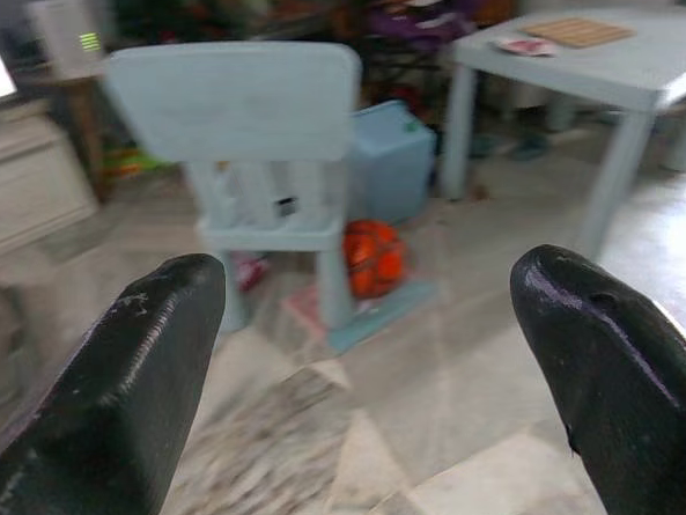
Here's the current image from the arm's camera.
- How far does the surface at column 265, row 309 sit from the surface at column 537, row 478? Tell me briefly.
- That's roughly 0.648 metres.
- Camera-to-surface at column 380, row 328 range? Tell me briefly.
- Roughly 1.043 metres from the viewpoint.
- Depth of the surface at column 537, row 478 from the viewer? Tell me briefly.
- The surface at column 537, row 478 sits about 0.802 metres away.
- I want to know how far the surface at column 501, row 414 is from the camera. Tell me briefly.
- Approximately 0.884 metres.
